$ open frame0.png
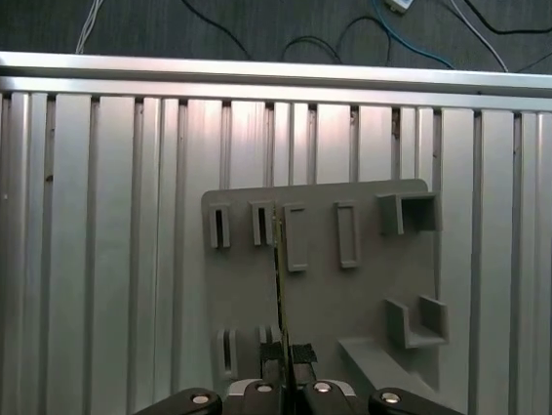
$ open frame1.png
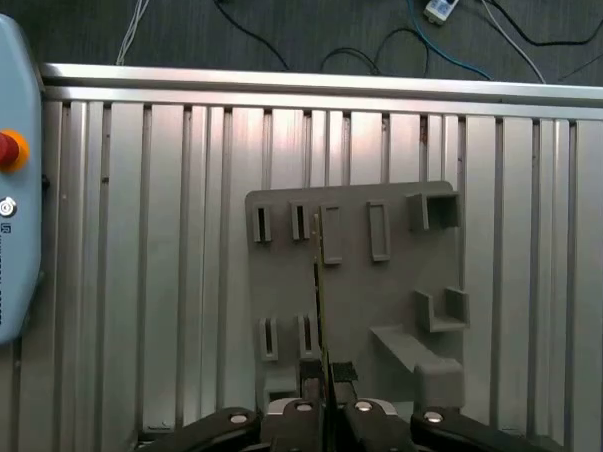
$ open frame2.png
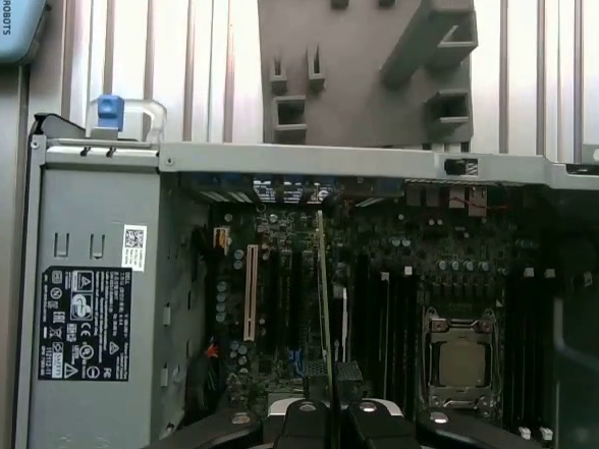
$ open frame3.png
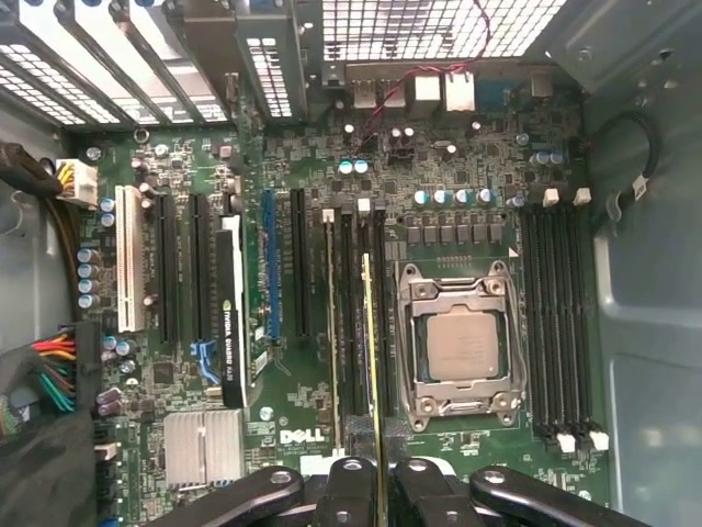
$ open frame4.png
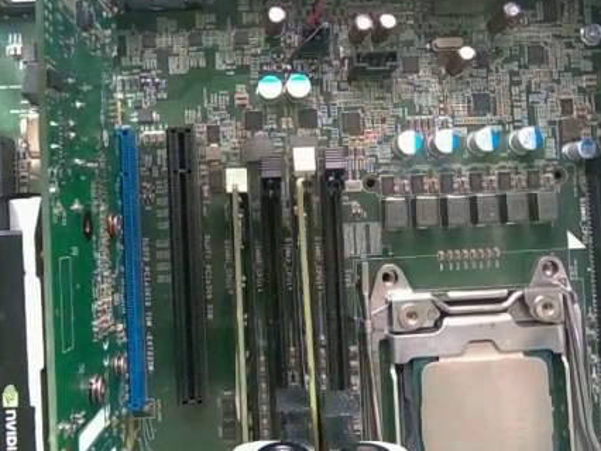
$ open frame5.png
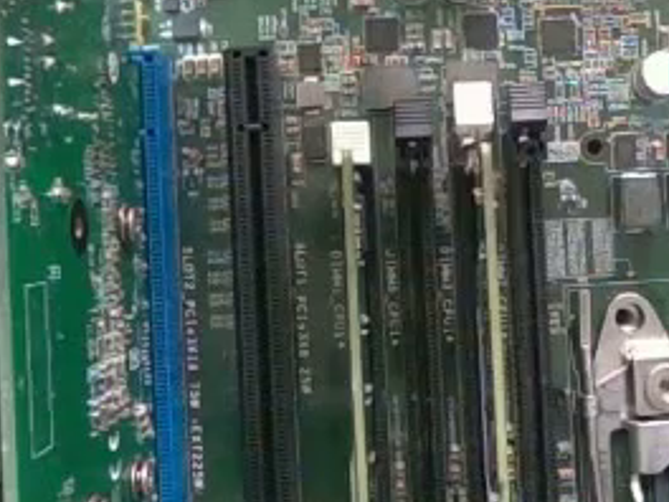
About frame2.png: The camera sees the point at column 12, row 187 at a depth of 386 mm.
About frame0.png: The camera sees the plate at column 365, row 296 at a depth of 352 mm.
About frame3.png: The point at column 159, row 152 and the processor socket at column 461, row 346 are 221 mm apart.
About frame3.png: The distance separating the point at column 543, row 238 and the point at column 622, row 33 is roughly 119 mm.
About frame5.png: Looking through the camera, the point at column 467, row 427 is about 187 mm away.
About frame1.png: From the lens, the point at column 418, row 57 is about 1258 mm away.
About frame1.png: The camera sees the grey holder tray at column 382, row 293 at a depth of 391 mm.
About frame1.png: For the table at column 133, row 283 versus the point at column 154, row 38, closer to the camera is the table at column 133, row 283.
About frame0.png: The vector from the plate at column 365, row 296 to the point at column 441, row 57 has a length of 1154 mm.
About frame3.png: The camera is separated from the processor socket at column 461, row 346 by 265 mm.
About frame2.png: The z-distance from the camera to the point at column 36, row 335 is 225 mm.
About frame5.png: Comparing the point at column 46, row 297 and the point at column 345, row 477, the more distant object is the point at column 345, row 477.
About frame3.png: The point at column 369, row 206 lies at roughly 255 mm from the camera.
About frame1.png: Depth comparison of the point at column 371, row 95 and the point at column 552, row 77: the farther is the point at column 552, row 77.
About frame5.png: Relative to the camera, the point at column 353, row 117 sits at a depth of 189 mm.
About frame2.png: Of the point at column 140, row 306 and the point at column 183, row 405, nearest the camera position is the point at column 140, row 306.
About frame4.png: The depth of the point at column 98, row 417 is 143 mm.
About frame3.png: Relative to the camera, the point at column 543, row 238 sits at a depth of 274 mm.
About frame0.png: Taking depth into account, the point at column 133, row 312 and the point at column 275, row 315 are 129 mm apart.
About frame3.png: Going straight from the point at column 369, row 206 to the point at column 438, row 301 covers 71 mm.
